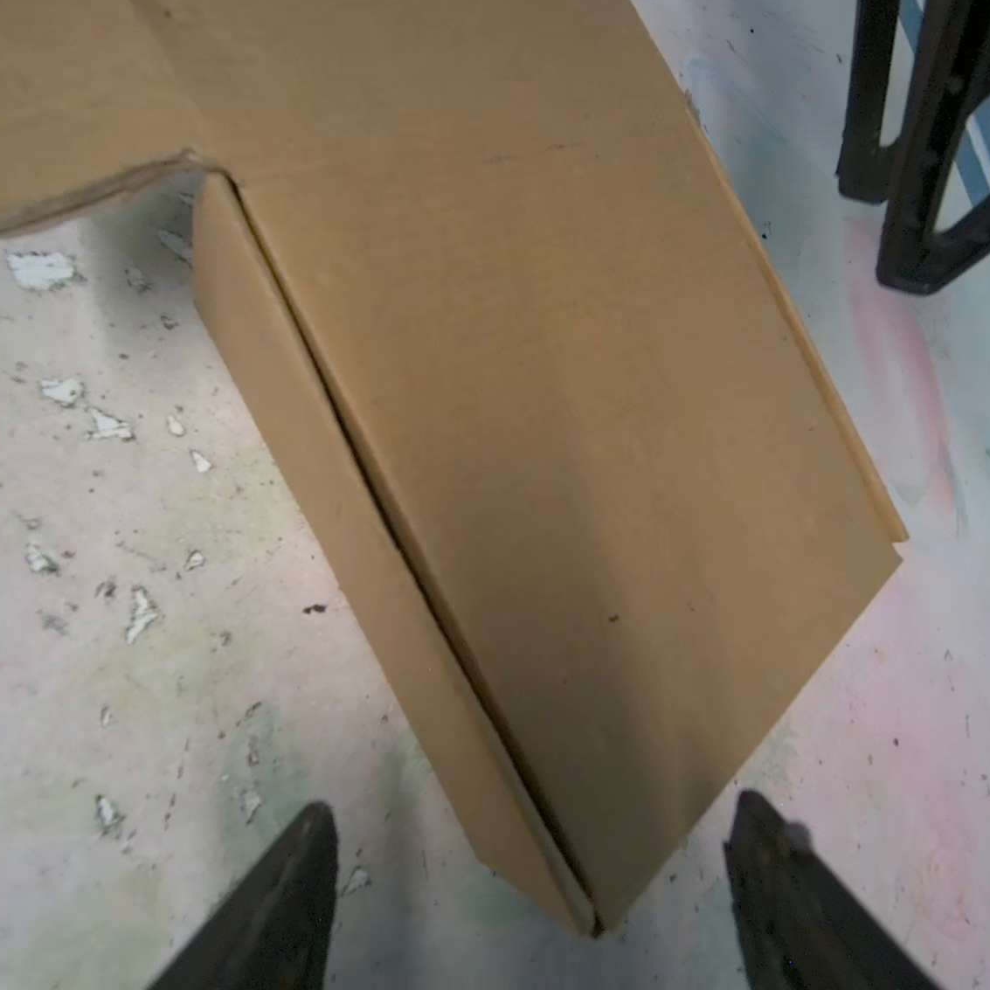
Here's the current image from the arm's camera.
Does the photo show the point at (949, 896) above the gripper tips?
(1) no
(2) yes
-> 1
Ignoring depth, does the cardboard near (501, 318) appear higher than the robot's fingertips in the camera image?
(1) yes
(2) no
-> 1
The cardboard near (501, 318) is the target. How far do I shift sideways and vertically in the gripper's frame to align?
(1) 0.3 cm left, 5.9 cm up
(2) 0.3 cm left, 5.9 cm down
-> 1
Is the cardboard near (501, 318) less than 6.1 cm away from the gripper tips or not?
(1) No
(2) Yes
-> 1
